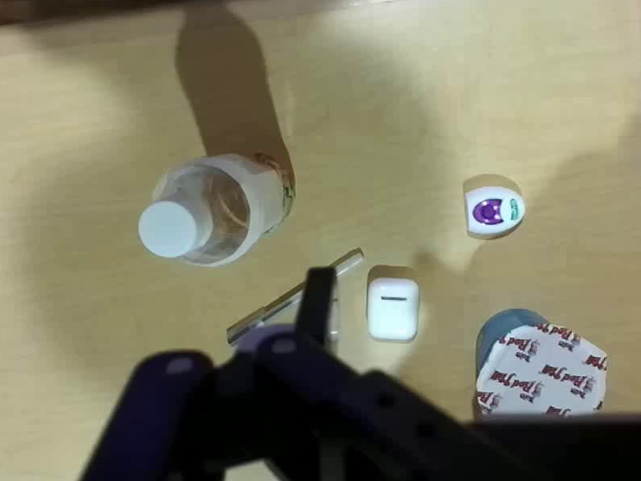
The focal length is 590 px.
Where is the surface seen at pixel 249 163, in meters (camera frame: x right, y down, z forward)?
(-0.047, -0.053, 0.408)

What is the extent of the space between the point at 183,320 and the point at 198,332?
0.66 inches

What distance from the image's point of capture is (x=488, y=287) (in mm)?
498

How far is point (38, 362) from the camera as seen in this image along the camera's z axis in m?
0.550

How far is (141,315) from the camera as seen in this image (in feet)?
1.746

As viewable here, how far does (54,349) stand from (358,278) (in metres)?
0.272

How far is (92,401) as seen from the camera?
55.1 cm

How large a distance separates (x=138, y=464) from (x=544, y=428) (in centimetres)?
6.2

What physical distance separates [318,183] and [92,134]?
189mm

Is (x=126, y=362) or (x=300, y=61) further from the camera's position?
(x=126, y=362)

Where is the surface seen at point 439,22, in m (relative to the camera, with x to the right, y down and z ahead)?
(0.096, -0.176, 0.464)

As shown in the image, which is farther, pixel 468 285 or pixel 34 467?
pixel 34 467

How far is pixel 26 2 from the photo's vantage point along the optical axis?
3.951ft

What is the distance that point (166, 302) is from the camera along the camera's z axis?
1.732 ft

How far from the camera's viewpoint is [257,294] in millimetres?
519

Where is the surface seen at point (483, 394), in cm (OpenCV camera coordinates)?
(12.2, 11.6, 43.1)

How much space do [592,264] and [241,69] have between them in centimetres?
33.8

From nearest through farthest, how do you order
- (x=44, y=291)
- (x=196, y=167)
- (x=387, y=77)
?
(x=196, y=167) → (x=387, y=77) → (x=44, y=291)

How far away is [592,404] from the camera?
0.425 m

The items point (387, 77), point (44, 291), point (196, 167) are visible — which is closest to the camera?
point (196, 167)

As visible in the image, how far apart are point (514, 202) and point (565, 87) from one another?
104 millimetres

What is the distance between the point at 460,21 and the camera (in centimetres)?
46.2

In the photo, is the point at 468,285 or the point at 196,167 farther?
the point at 468,285
